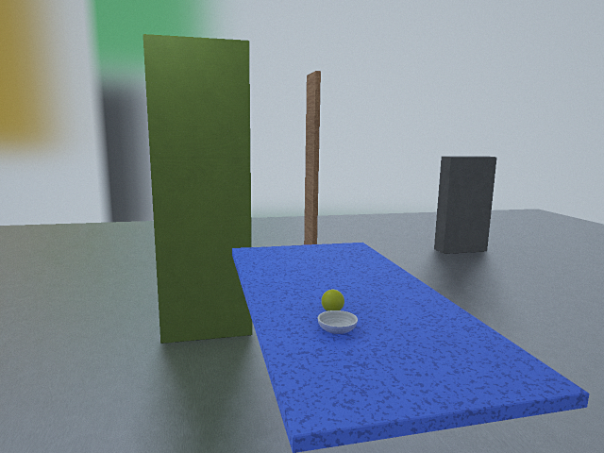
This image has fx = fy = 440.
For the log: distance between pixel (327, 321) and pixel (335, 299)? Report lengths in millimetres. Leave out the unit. 60
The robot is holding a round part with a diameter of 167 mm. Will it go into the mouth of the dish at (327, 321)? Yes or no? No.
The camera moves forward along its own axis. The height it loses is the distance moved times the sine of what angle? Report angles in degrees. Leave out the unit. 12
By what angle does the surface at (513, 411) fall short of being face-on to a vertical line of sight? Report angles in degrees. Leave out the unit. 90
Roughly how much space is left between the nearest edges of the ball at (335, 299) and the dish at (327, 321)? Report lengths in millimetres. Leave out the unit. 22
